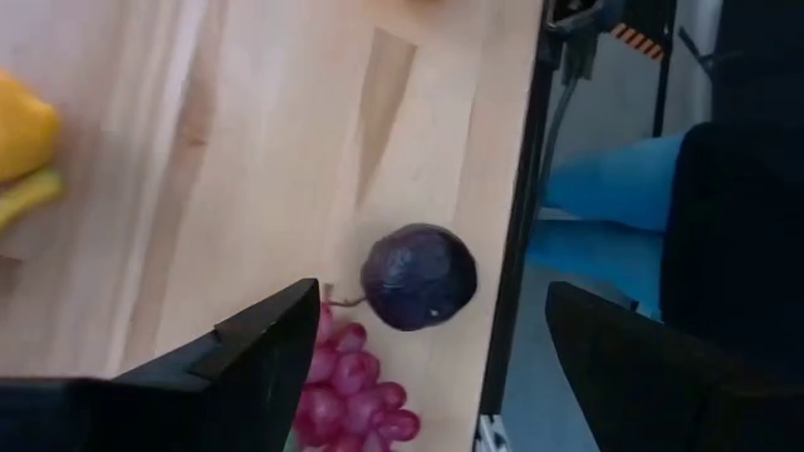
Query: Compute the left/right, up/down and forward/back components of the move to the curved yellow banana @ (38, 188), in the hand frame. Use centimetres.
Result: 16.1 cm left, 1.5 cm up, 6.4 cm forward
